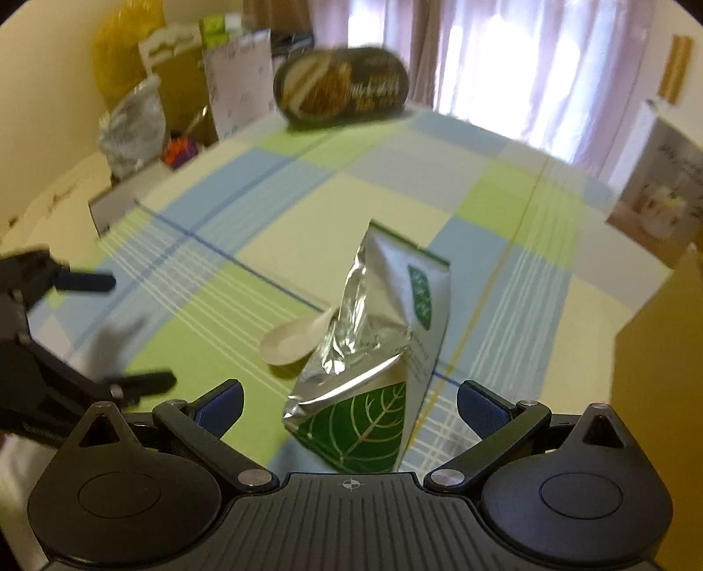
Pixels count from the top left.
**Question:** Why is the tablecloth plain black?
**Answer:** It is not; it is checked in blue, green and cream.

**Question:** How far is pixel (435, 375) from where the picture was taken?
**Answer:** Approx. 0.23 meters

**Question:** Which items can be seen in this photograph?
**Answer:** A silver packet with green leaf designs, a pale spoon, a dark oval food package, boxes, plastic bags, curtains and black gripper parts are visible.

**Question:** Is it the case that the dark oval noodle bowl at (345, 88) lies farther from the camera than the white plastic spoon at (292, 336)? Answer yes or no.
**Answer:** Yes

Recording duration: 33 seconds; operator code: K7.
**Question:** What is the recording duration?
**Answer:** 33 seconds.

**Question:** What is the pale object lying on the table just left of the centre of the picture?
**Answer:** A spoon.

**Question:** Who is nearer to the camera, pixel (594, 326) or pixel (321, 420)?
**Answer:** Pixel (321, 420)

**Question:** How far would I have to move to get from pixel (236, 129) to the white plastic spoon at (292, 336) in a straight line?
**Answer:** Approx. 1.08 meters

